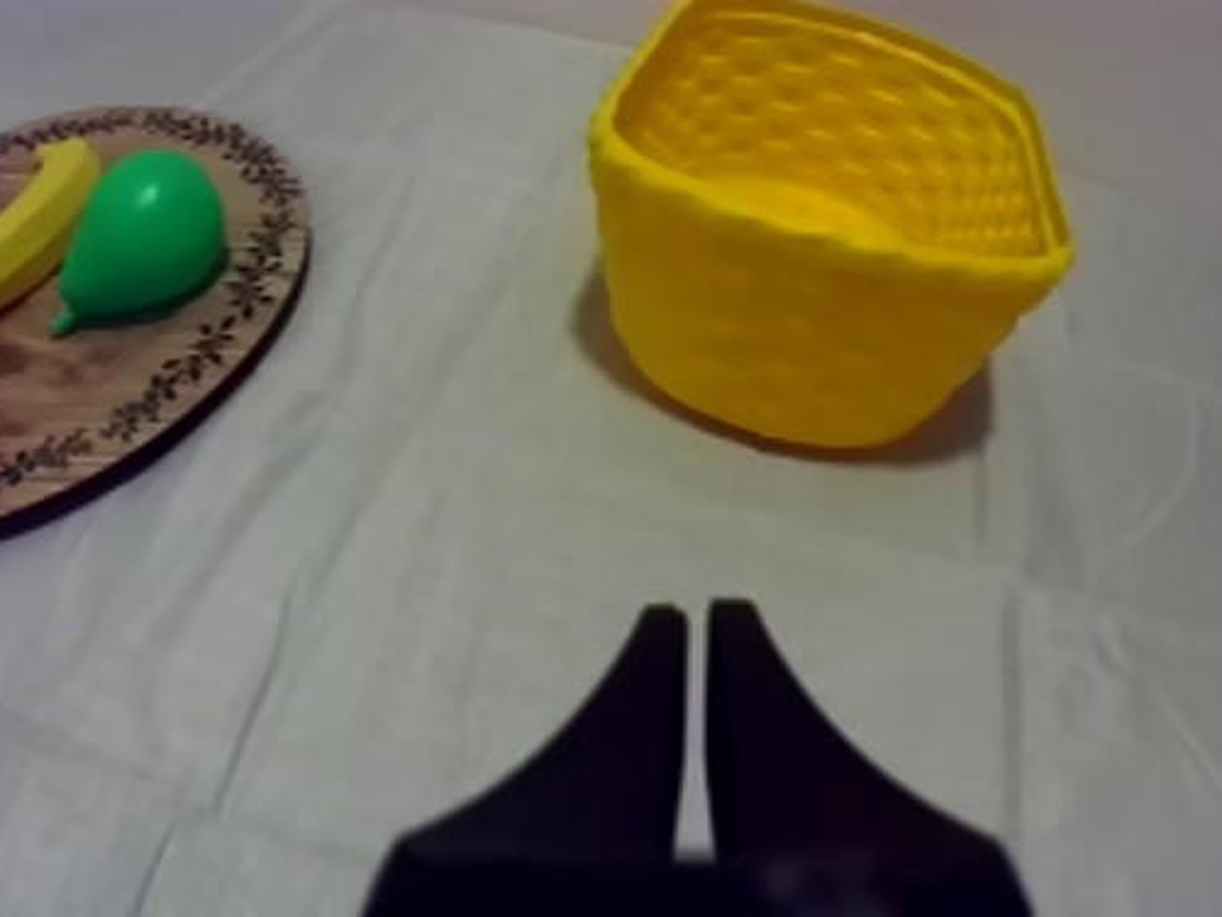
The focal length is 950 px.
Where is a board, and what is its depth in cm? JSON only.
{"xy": [54, 413], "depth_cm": 30.1}
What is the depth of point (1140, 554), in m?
0.38
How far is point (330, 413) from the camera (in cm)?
33.8
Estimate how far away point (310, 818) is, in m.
0.24
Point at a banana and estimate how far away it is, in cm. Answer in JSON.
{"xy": [10, 257], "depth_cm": 32.3}
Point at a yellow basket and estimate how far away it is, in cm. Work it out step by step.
Position in the image: (881, 298)
Endpoints: (591, 140), (1026, 309)
Apparent size = sqrt((1026 - 591)^2 + (309 - 140)^2) = 467 px
Actual size: about 16.0 cm
Depth = focal length * actual size / apparent size = 950 * 16.0 / 467 = 32.5 cm
